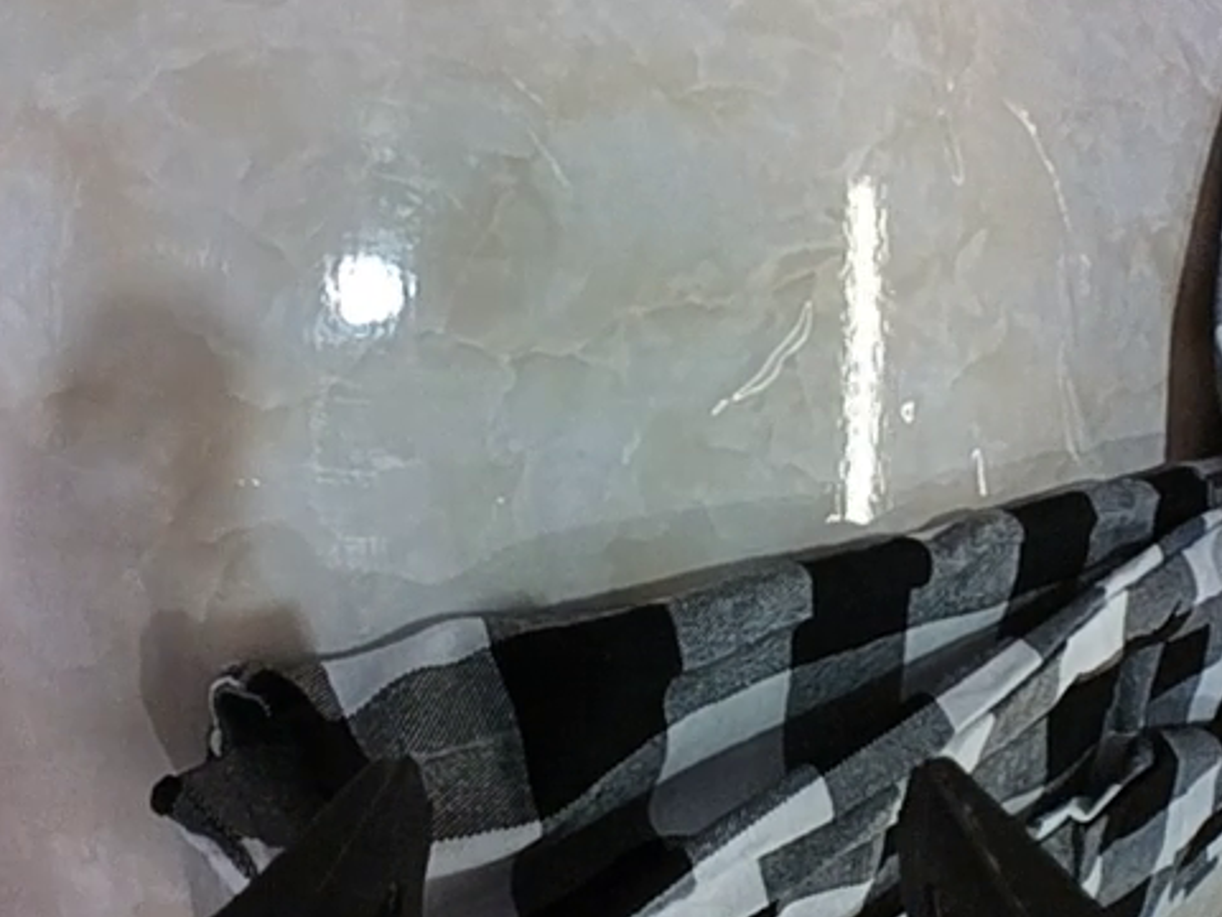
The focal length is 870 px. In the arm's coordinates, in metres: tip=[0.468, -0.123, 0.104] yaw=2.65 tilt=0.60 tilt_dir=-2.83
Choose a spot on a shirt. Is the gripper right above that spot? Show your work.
Shirt: pixel (871, 653)
Spot straight below the gripper: (461, 587)
Error right in the picture: about 0.105 m
Error up in the picture: about -0.027 m
Picture right, in the arm's axes = (cos(yaw), sin(yaw)) = (cos(2.65), sin(2.65)) = (-0.882, 0.472)
Picture up, in the arm's axes = (-sin(yaw), cos(yaw)) = (-0.472, -0.882)
Move = error right * picture right + error up * picture up = 0.105 * (-0.882, 0.472) + (-0.027) * (-0.472, -0.882) = (-0.080, 0.073) m
Target = tip + move = (0.468, -0.123) + (-0.080, 0.073) = (0.388, -0.050) m
Distance to move = sqrt((-0.080)^2 + 0.073^2) = 0.108 m
Lined up (within 0.02 m)? 0.108 >= 0.02, so no
